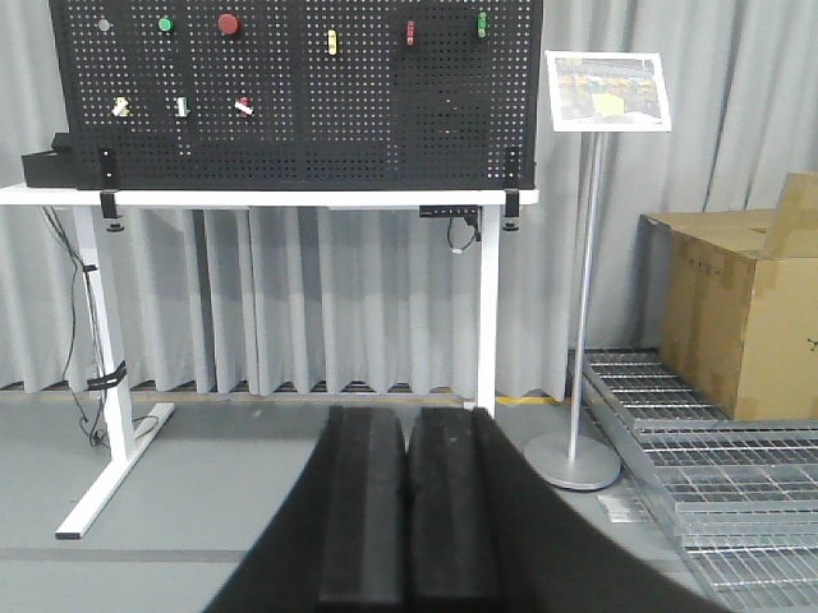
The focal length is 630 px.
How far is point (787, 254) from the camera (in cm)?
157.5
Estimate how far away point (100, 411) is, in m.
2.14
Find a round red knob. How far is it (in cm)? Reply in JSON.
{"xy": [228, 23], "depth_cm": 126.3}
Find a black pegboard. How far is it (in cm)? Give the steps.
Location: (295, 90)
Edge pixels: (64, 95), (536, 95)
Apparent span = 536 − 64 = 472 px
Physical span ≈ 98.1 cm
Distance from the camera = focal length × physical span / apparent span = 630 × 98.1 / 472 = 130.9 cm
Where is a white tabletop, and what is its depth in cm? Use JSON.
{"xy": [257, 197], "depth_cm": 137.1}
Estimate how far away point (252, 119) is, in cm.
134.2
